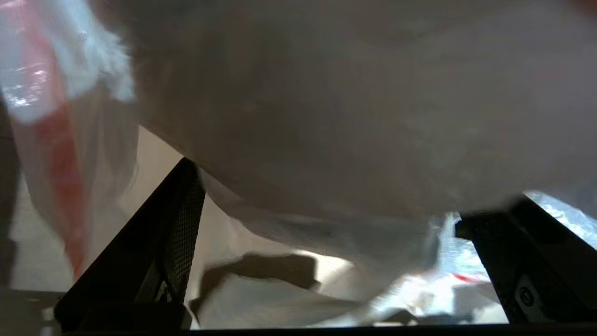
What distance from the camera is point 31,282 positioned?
0.453 meters

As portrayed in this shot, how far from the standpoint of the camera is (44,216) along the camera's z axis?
1.323 feet

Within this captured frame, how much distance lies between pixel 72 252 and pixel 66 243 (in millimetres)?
18

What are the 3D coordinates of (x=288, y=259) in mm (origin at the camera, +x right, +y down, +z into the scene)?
(-17, 145, 494)

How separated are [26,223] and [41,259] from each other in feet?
0.219

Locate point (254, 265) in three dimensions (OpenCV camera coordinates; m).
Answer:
(-0.072, 0.155, 0.495)

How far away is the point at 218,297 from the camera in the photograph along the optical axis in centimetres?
51.0

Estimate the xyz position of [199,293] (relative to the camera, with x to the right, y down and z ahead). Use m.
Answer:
(-0.164, 0.205, 0.500)

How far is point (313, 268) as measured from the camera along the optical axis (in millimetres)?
511

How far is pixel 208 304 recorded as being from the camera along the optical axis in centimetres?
51.3

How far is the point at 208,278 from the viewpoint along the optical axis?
49.5 centimetres

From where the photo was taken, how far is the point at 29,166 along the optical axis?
14.41 inches

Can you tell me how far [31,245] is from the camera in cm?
42.2

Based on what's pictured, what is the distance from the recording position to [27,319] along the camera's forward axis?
488 millimetres
